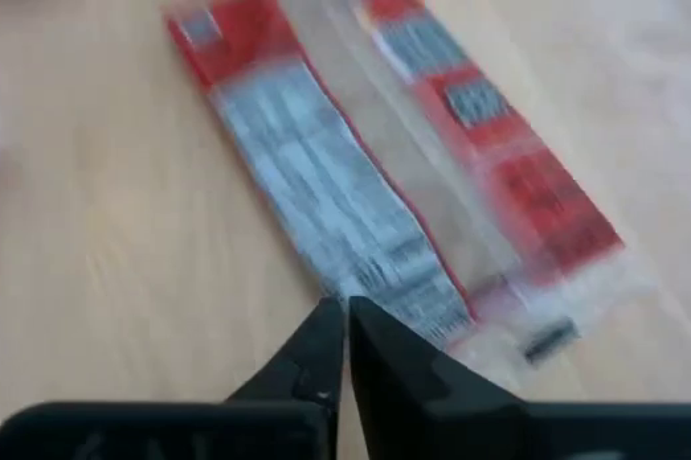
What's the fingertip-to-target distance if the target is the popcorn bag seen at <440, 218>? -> 5.2 cm
